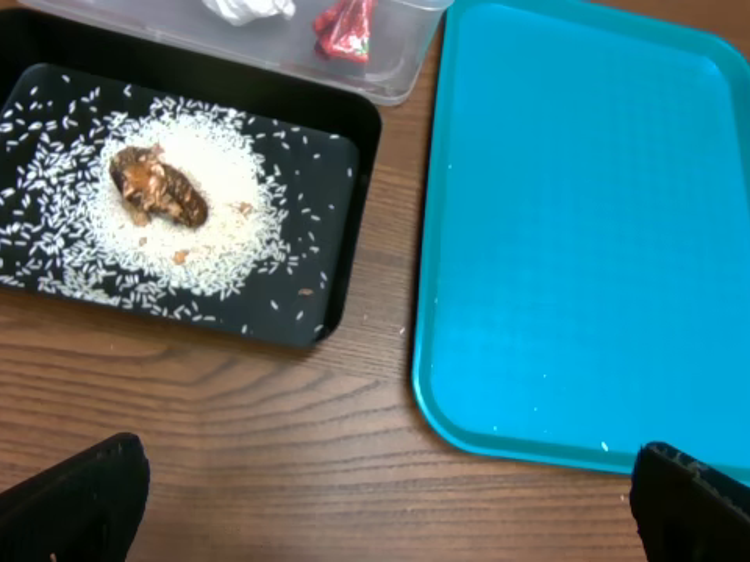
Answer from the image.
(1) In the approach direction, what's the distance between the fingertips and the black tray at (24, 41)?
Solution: 31.0 centimetres
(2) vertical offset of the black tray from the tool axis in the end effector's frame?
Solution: up: 6.9 centimetres
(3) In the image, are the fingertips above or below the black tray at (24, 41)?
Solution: below
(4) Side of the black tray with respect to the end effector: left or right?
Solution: left
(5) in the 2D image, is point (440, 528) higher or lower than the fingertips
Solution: lower
